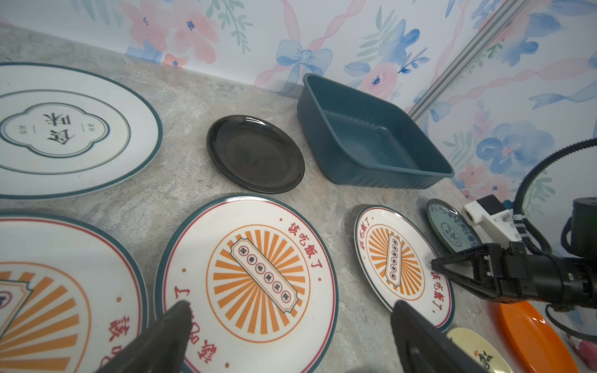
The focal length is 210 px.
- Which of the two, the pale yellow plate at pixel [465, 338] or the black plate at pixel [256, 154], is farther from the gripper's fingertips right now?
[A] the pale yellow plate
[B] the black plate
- A
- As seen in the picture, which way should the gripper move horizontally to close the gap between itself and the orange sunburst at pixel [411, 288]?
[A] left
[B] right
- B
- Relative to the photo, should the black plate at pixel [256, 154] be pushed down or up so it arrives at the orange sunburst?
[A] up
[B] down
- B
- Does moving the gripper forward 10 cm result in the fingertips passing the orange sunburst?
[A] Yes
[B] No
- B
